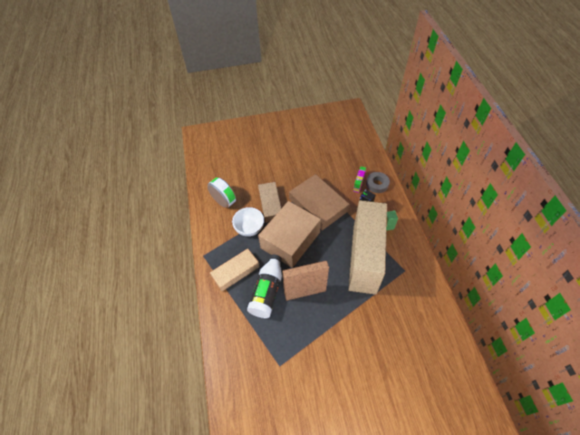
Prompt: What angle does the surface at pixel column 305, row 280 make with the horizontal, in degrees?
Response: 90

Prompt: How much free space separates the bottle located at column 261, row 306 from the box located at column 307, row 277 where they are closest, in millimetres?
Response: 16

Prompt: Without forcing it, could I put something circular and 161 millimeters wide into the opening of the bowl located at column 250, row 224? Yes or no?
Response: No

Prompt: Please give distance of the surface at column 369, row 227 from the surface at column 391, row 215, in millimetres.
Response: 128

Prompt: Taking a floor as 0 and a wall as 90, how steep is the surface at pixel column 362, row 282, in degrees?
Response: 90

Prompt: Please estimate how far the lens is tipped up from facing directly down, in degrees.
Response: 34

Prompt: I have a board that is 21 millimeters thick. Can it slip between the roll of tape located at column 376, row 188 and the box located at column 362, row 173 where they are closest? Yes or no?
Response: No

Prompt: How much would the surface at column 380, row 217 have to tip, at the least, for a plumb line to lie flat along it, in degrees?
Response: 90

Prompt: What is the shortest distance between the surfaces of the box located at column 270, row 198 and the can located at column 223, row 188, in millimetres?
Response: 68

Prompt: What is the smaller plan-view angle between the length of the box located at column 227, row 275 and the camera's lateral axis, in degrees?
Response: 36

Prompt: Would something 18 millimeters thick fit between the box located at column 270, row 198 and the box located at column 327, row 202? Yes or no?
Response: Yes

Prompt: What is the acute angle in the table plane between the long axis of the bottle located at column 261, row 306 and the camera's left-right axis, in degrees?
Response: 75

